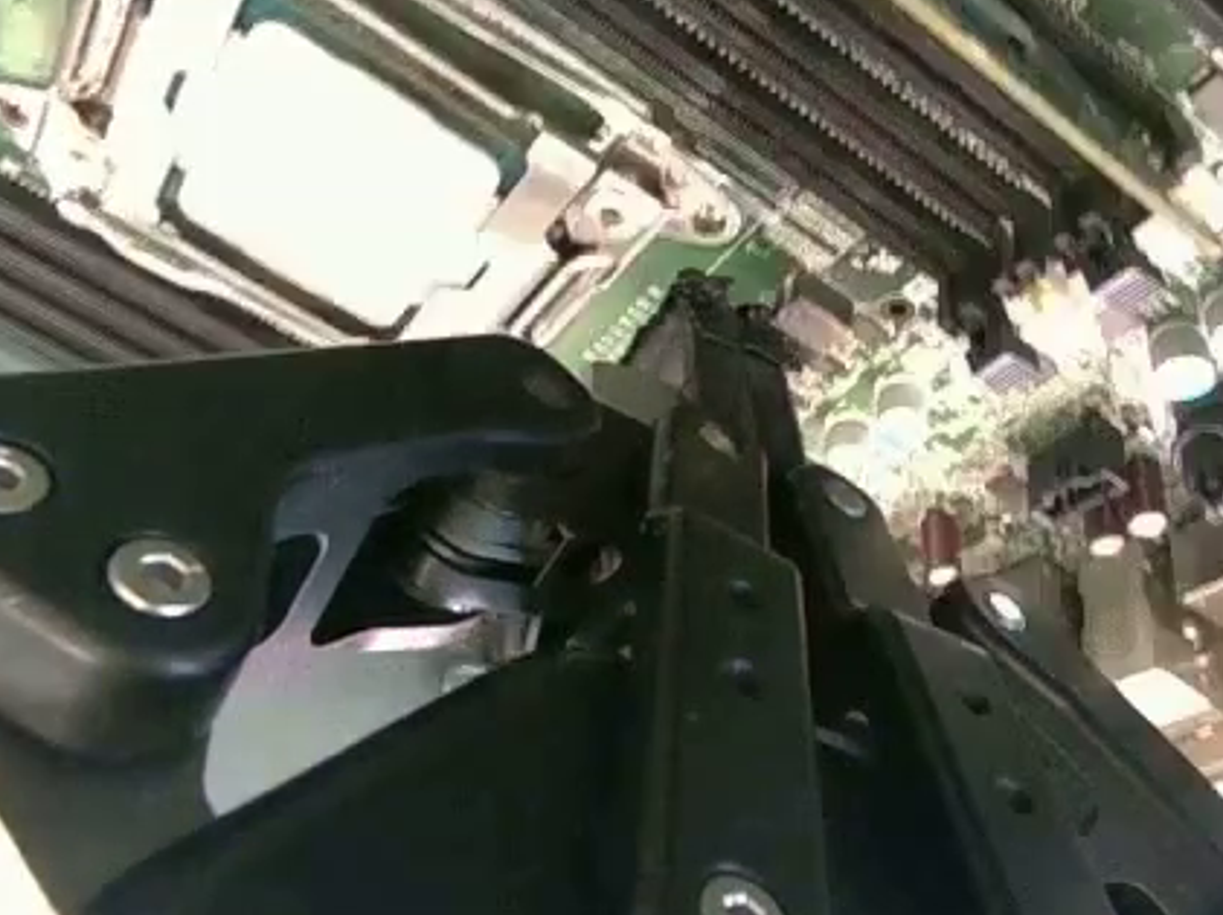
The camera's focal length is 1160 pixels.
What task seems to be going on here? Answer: Robotic work on a computer circuit board
How wide do my fingers need to spread to hold the cpu at (x=332, y=169)? Tell me briefly. Answer: Roughly 4.4 cm.
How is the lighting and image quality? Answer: Overexposed in bright areas and somewhat blurry
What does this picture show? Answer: A black robotic gripper is held over a green circuit board with a bright metal-framed socket area, long dark slots and many small electronic components.
